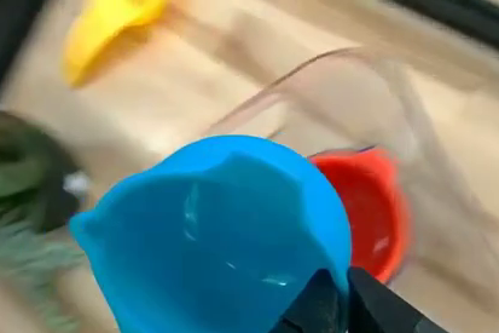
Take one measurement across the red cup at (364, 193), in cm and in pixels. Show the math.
Physical size ≈ 6.8 cm
Endpoints: (348, 151), (396, 271)
Size in the image = √((396 − 348)² + (271 − 151)²) = 129 px
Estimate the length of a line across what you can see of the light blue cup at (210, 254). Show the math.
Physical size ≈ 7.2 cm
Endpoints: (102, 288), (344, 212)
Size in the image = √((344 − 102)² + (288 − 212)²) = 254 px
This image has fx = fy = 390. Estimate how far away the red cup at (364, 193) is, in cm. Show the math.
Distance = focal length × physical size / size in the image = 390 × 6.8 / 129 = 20.6 cm
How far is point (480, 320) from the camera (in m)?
0.244
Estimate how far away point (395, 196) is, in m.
0.200
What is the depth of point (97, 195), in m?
0.335
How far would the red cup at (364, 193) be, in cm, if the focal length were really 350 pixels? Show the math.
Distance = focal length × physical size / size in the image = 350 × 6.8 / 129 = 18.4 cm
